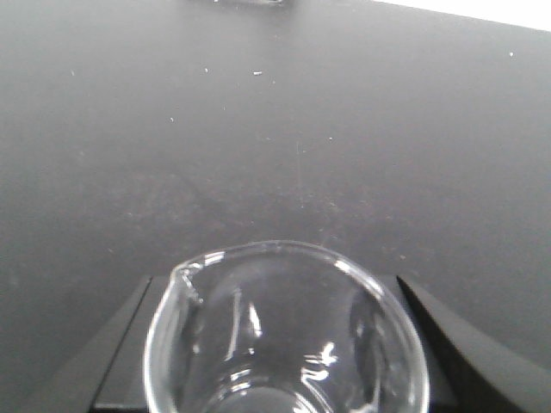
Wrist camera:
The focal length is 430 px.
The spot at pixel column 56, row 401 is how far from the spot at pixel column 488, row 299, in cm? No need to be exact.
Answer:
About 20 cm.
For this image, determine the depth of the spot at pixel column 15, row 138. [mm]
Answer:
That's 284 mm.
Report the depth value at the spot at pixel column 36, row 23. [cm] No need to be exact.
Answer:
44 cm.
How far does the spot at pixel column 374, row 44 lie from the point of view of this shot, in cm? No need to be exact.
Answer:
48 cm or so.
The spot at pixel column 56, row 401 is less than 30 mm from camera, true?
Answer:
No.
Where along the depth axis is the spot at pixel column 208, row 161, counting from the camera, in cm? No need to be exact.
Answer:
About 28 cm.
